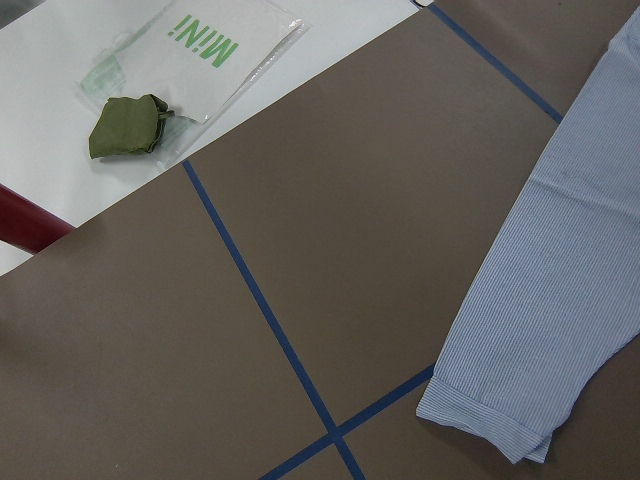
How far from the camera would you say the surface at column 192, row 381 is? About 51.1 cm.
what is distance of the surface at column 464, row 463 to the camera About 42.7 cm.
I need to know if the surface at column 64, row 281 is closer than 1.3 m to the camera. Yes.
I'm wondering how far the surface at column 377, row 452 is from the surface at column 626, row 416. About 22.6 cm.
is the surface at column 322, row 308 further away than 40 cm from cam Yes.
